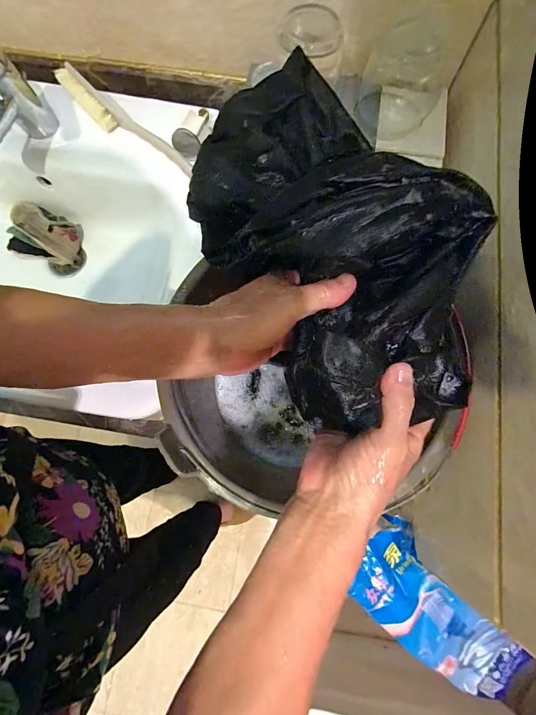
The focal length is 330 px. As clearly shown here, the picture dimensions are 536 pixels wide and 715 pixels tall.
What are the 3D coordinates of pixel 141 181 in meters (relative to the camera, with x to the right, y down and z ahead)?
(-0.170, -0.238, 0.447)

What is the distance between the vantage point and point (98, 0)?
1.376 feet

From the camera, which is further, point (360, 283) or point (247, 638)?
point (360, 283)

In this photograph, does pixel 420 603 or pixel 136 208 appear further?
pixel 136 208

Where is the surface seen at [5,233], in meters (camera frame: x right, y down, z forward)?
(-0.426, -0.200, 0.538)

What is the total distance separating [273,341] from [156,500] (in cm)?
98.1

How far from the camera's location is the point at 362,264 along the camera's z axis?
0.222m

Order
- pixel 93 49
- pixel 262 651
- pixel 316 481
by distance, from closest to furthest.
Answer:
pixel 262 651
pixel 316 481
pixel 93 49

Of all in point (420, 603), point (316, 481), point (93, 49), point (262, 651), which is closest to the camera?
point (262, 651)

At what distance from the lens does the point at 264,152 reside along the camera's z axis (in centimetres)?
27.1

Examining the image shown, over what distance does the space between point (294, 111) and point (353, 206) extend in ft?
0.433

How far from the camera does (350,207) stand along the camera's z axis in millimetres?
194

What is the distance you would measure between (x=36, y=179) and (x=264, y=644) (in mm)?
613

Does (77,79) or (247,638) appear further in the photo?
(77,79)

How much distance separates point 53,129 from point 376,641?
4.503 ft

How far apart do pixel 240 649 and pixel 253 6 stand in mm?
625

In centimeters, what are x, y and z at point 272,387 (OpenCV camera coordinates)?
(0.6, 3.9, 42.3)

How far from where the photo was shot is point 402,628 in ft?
1.215

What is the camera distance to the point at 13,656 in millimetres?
183

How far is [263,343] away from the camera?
0.734ft

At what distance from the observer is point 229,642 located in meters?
0.186

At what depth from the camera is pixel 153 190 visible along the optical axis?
45.3 cm

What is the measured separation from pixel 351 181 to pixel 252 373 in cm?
27.1
